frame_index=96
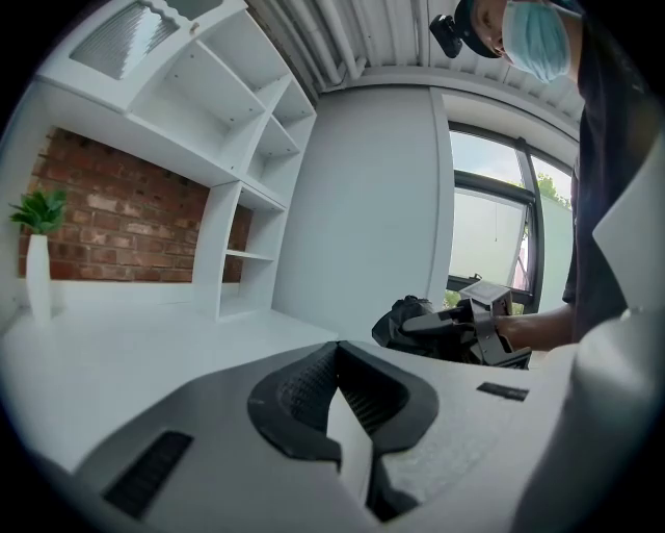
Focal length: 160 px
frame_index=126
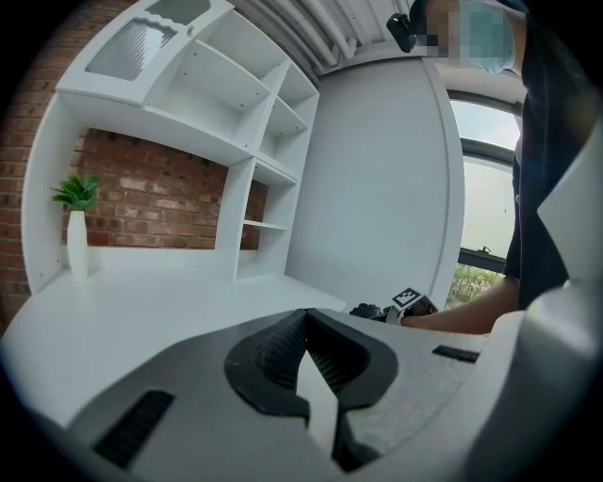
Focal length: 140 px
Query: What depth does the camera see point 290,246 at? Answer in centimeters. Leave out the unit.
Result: 116.0
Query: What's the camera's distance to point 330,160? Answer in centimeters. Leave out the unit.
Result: 98.5
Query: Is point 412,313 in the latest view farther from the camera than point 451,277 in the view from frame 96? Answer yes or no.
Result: no
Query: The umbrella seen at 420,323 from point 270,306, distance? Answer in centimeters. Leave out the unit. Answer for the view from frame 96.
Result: 72.2
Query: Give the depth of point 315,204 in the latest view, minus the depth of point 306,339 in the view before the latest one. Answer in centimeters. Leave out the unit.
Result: 49.3
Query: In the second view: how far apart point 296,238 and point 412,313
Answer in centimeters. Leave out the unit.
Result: 94.7
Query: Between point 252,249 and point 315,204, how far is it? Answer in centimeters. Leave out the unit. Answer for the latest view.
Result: 55.2
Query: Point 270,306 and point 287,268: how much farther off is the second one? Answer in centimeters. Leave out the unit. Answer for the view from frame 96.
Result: 34.0
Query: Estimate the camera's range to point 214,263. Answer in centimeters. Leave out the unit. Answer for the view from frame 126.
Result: 65.2
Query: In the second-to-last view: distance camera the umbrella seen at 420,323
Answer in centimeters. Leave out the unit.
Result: 21.9
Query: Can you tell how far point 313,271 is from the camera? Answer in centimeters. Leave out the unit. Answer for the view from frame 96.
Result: 103.0
